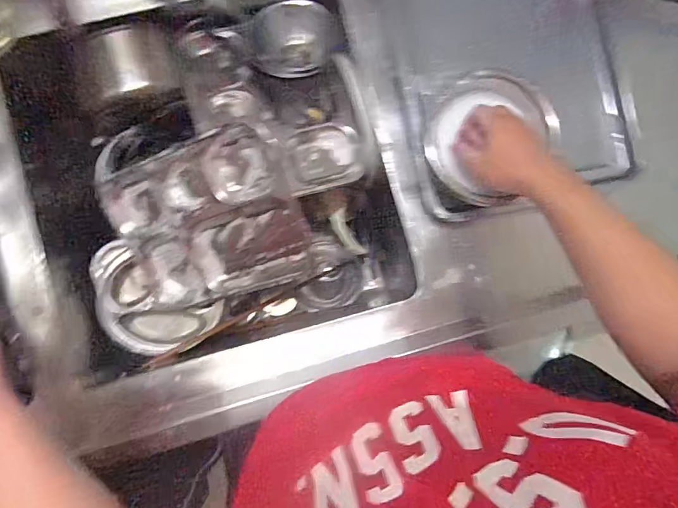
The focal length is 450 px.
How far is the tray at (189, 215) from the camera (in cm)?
68.2
